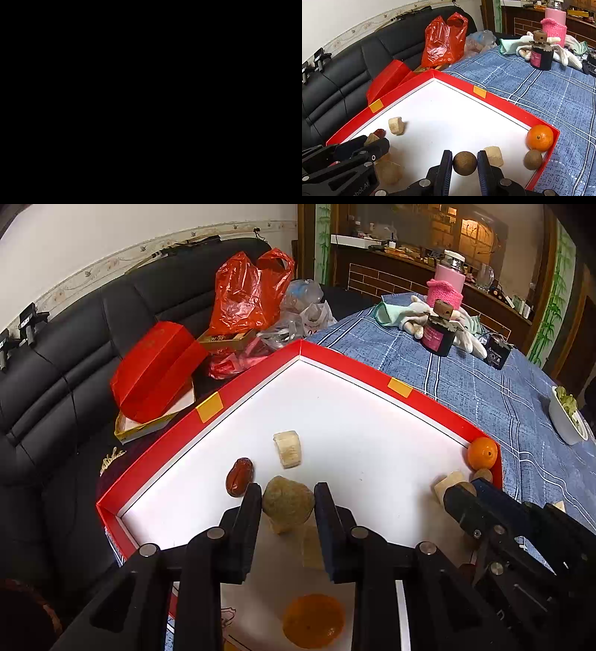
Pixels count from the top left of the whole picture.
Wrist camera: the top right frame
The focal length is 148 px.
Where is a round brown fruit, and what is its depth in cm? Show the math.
Location: (465, 163)
Endpoints: (465, 151), (465, 176)
Size in the image = 176 - 151 = 25 px
Physical size: about 2.0 cm
Distance = focal length * physical size / size in the image = 148 * 2.0 / 25 = 11.8 cm
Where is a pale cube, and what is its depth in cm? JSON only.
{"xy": [495, 155], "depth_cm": 14.5}
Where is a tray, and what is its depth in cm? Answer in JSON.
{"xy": [506, 106], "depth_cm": 20.6}
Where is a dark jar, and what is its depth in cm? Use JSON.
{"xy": [541, 56], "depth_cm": 28.2}
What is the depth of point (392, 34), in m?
0.861
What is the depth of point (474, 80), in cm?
29.2
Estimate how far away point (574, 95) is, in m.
0.232
